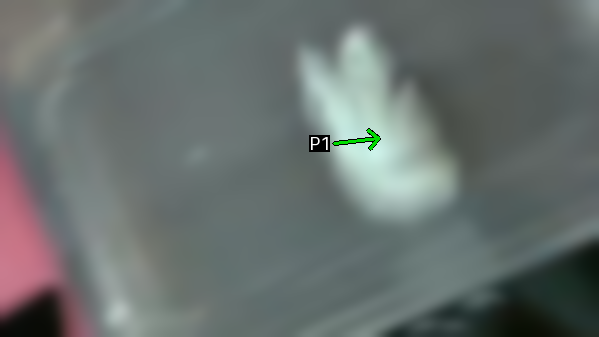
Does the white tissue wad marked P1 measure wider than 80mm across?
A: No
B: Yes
A
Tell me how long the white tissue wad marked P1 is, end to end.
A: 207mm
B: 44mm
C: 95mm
C
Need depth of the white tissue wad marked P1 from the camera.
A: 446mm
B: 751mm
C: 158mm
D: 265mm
D
